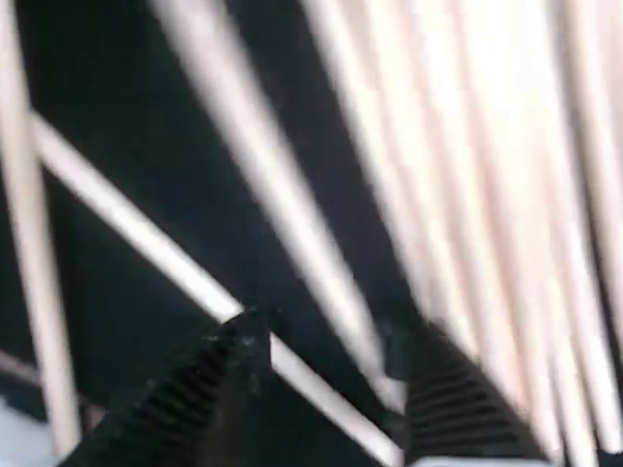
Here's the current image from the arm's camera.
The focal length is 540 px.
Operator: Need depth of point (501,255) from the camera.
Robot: 4.5in
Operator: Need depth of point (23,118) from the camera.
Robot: 4.0in
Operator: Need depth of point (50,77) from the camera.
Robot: 3.9in
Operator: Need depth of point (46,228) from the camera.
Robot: 4.6in
